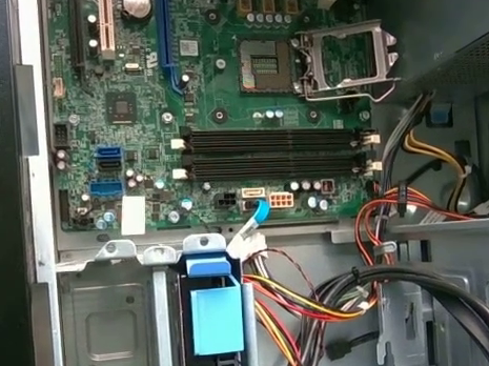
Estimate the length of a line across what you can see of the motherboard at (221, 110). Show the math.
Physical size ≈ 24.1 cm
Endpoints: (52, 110), (369, 110)
Size in the image = 369 - 52 = 317 px
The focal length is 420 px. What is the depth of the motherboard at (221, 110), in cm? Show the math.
Depth = focal length × physical size / size in the image = 420 × 24.1 / 317 = 31.9 cm
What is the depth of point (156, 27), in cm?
30.2
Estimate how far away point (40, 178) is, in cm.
14.5
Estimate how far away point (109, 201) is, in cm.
29.3
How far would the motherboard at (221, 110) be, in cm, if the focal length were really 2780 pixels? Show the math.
Depth = focal length × physical size / size in the image = 2780 × 24.1 / 317 = 211.4 cm
